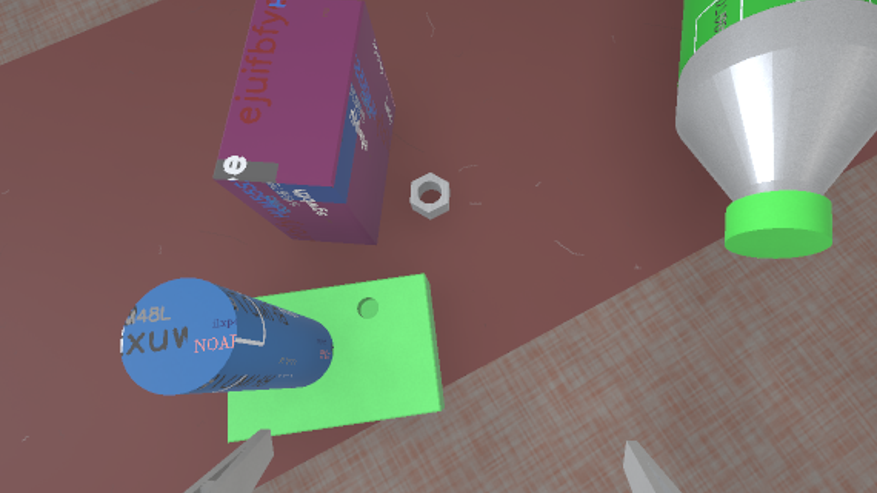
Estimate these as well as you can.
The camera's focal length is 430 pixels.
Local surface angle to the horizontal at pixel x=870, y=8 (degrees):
9
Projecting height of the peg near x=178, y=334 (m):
0.065
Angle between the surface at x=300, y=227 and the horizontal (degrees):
90
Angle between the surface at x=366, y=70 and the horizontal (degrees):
90
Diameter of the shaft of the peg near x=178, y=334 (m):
0.025
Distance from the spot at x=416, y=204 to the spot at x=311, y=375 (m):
0.079
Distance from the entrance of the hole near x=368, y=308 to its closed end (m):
0.005
